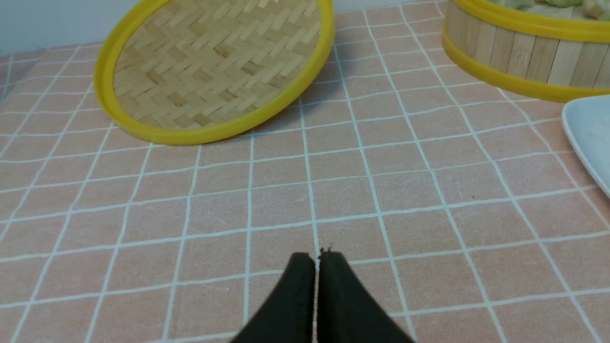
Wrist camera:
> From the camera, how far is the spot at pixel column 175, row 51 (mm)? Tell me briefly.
The distance from the camera to the spot at pixel column 175, row 51 is 477 millimetres.
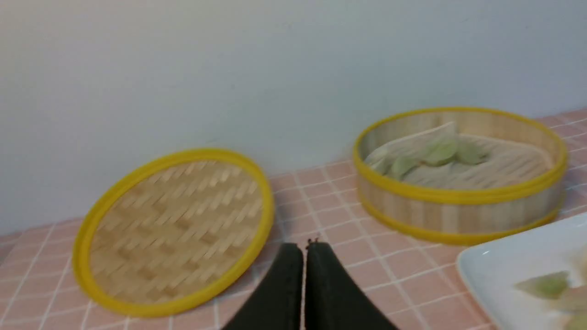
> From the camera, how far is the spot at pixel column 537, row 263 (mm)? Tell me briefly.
The distance from the camera to the spot at pixel column 537, row 263 is 427 millimetres.
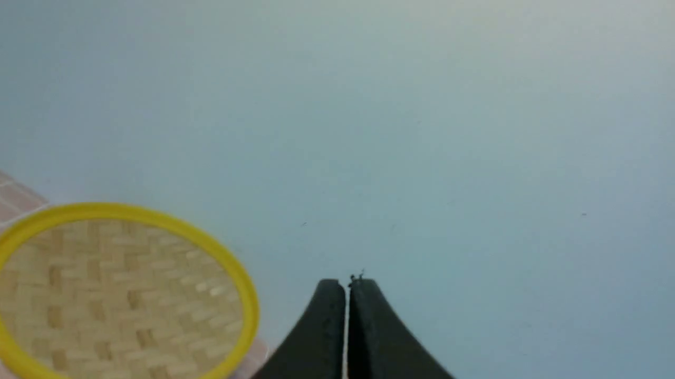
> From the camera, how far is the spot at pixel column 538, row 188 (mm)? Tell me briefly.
The distance from the camera to the spot at pixel column 538, row 188 is 619 millimetres.
